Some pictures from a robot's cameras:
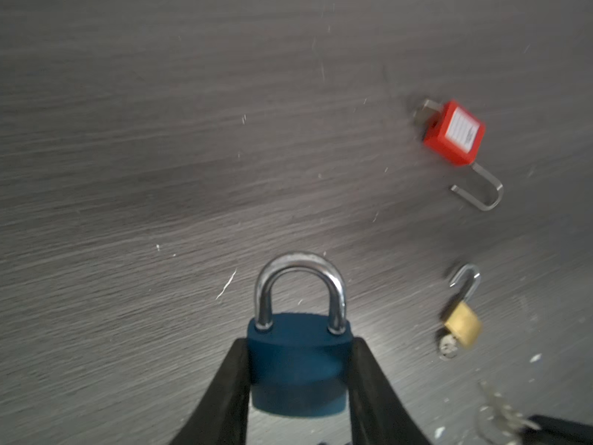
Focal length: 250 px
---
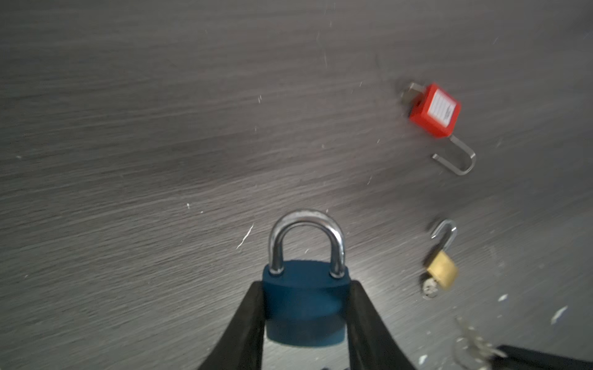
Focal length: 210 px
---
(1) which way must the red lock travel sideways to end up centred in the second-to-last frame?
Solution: Left.
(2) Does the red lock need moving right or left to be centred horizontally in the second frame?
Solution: Left.
